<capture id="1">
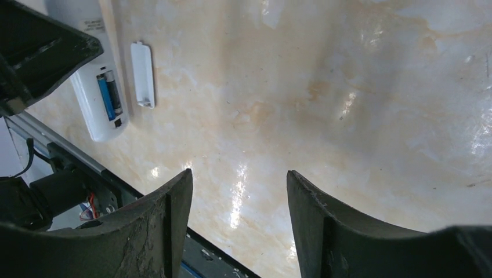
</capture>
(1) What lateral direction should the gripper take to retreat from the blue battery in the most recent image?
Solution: right
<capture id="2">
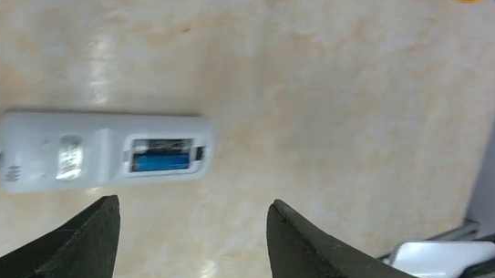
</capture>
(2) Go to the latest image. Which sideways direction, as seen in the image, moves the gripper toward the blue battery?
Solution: left
